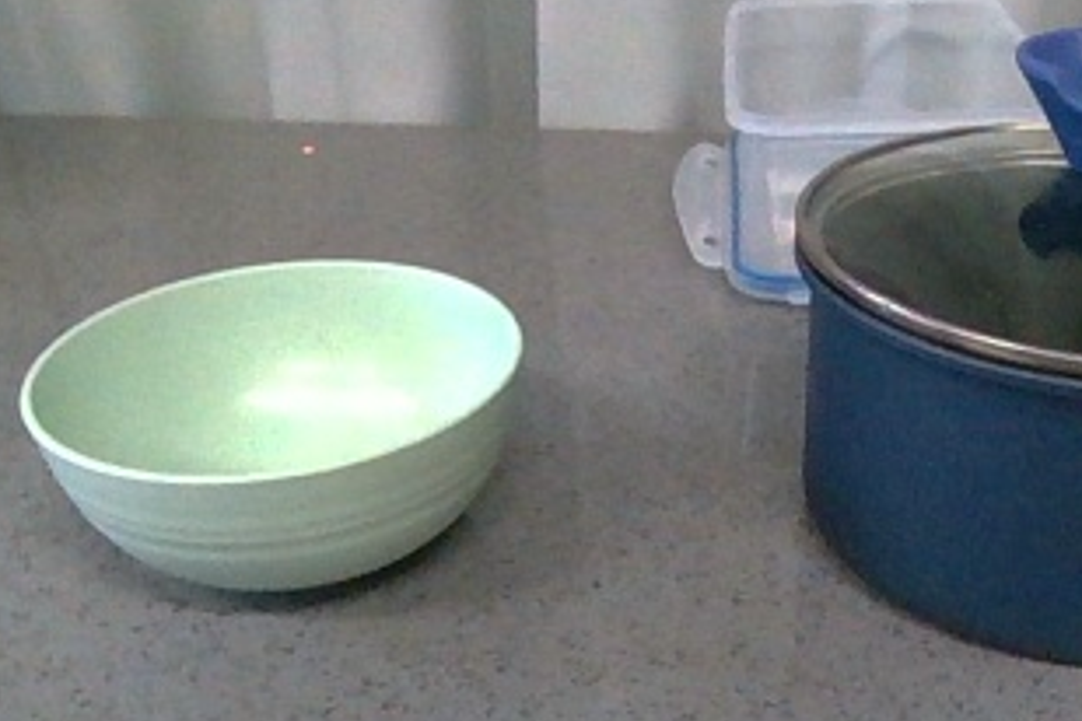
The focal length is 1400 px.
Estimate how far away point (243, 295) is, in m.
0.421
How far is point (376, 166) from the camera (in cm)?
70.1
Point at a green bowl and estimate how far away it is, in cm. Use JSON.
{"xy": [274, 425], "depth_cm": 42.7}
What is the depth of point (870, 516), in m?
0.367
